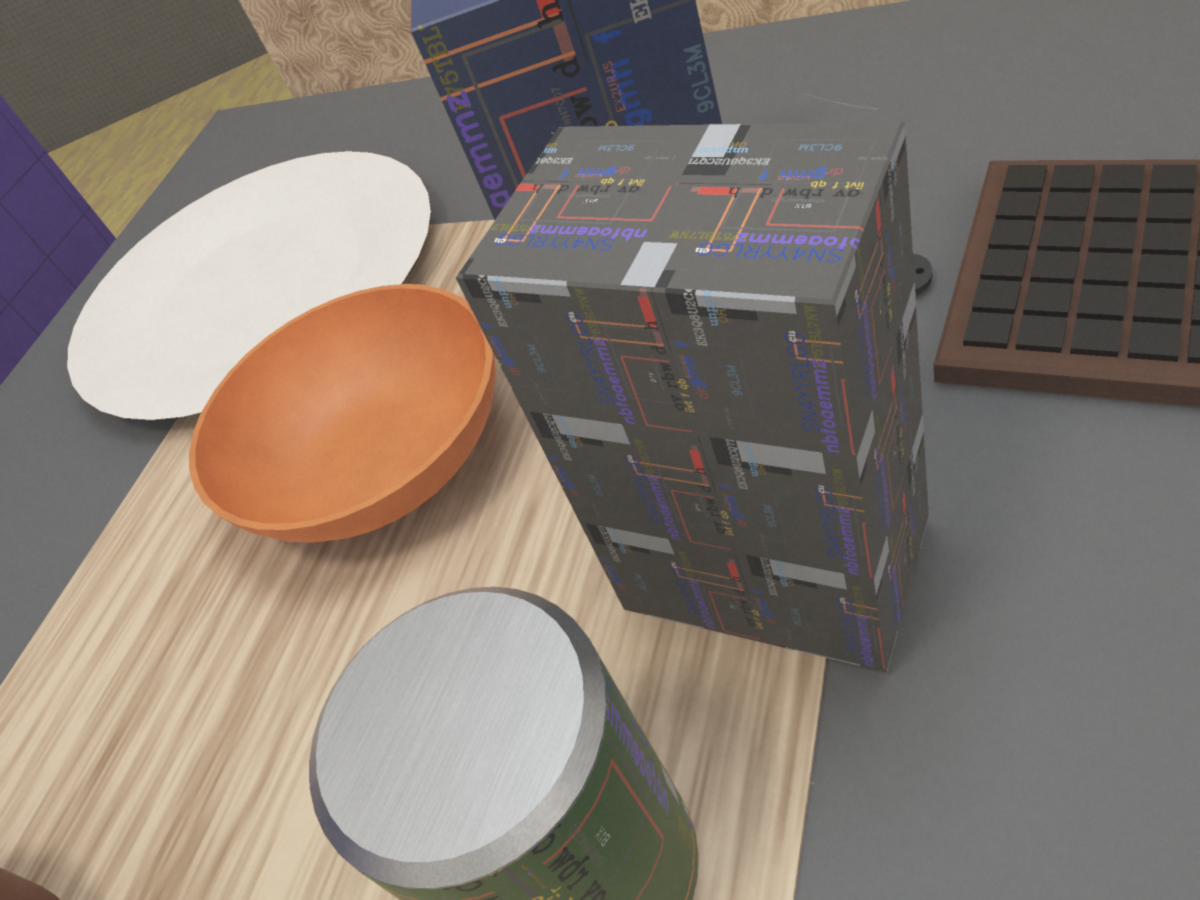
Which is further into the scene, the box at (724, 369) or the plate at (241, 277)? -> the plate
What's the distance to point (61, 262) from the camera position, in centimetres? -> 87.7cm
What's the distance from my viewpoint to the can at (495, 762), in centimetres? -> 21.6cm
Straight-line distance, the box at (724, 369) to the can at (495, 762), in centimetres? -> 10.3cm
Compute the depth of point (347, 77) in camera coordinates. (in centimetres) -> 84.4cm
